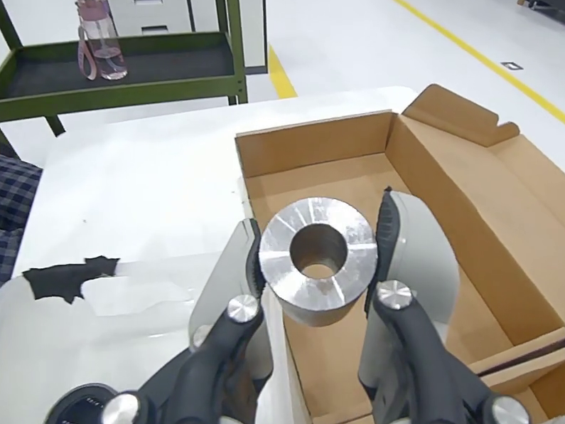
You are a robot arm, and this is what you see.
> How wide is the silver metal cylinder, for grasping purposes? No need to be exact.
37 millimeters.
> Let me know the depth of the silver metal cylinder. No need to be exact.
109 millimeters.
